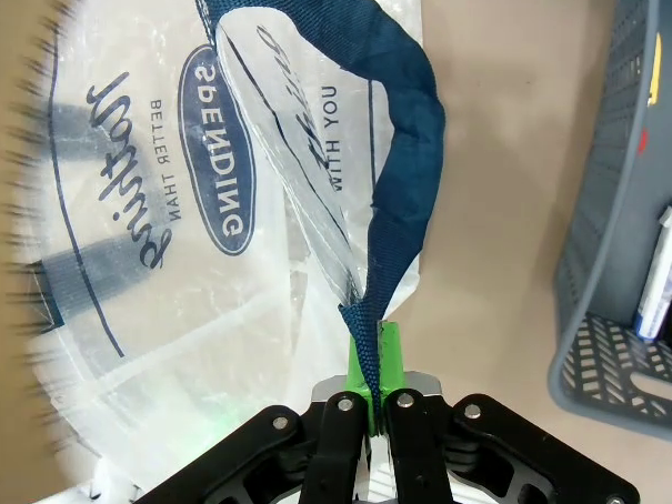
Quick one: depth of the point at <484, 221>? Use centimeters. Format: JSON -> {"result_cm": 30.0}
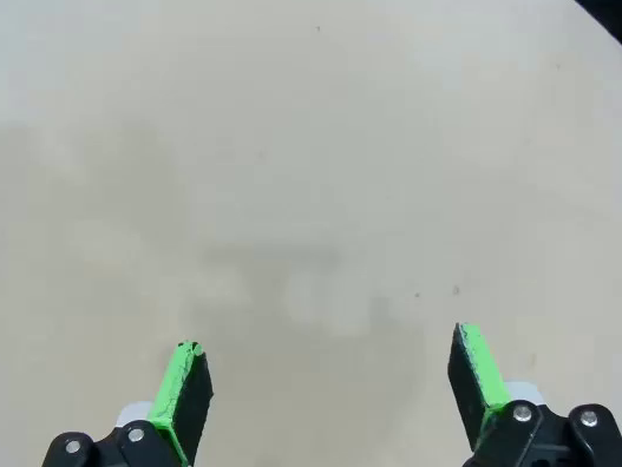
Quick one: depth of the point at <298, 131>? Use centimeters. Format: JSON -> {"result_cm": 28.4}
